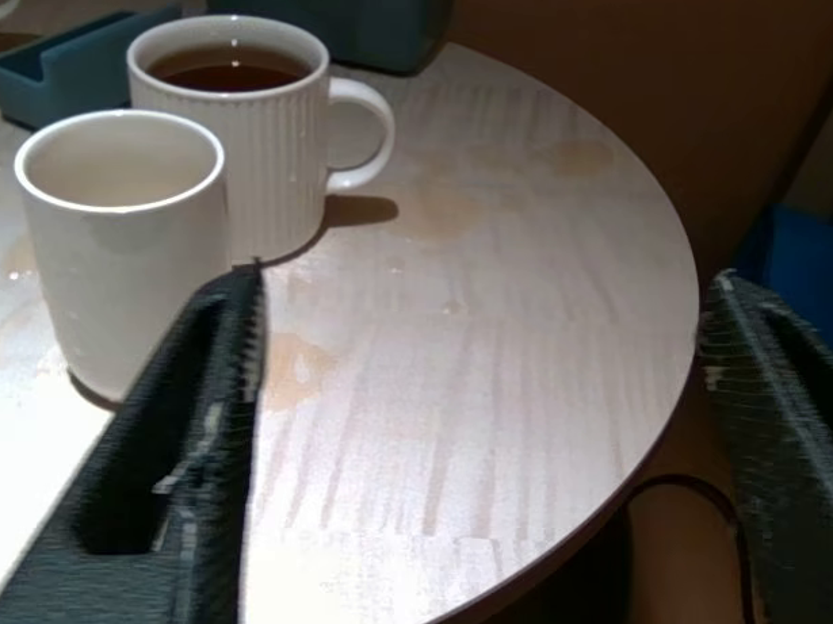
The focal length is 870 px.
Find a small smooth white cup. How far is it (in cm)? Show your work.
Location: (117, 168)
Opposite edges: (38, 272), (226, 228)
Size in pixels = sqrt((226 - 38)^2 + (272 - 228)^2) = 193 px
Physical size: about 6.9 cm
Distance = focal length * physical size / size in pixels = 870 * 6.9 / 193 = 31.1 cm
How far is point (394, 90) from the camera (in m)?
0.604
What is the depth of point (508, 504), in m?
0.327
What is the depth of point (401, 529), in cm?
31.6
